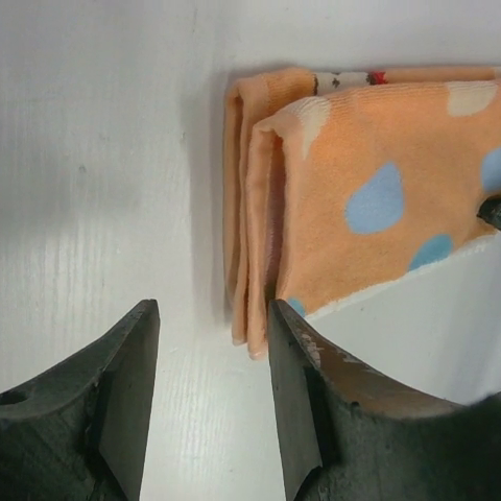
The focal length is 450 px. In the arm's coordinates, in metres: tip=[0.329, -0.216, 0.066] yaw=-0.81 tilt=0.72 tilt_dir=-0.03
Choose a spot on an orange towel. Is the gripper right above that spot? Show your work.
Orange towel: at (365, 166)
Spot straight below the gripper: (142, 252)
Gap right in the picture ≈ 0.109 m
Gap up in the picture ≈ 0.029 m
Picture right, in the arm's axes = (cos(yaw), sin(yaw)) = (cos(-0.81), sin(-0.81)) = (0.689, -0.724)
Picture up, in the arm's axes = (-sin(yaw), cos(yaw)) = (0.724, 0.689)
Move = gap right * picture right + gap up * picture up = 0.109 * (0.689, -0.724) + 0.029 * (0.724, 0.689) = (0.096, -0.059) m
Goal = tip + move = (0.329, -0.216) + (0.096, -0.059) = (0.425, -0.275) m
Distance to move = sqrt(0.096^2 + (-0.059)^2) = 0.113 m
Lined up (within 0.02 m)? 0.113 >= 0.02, so no
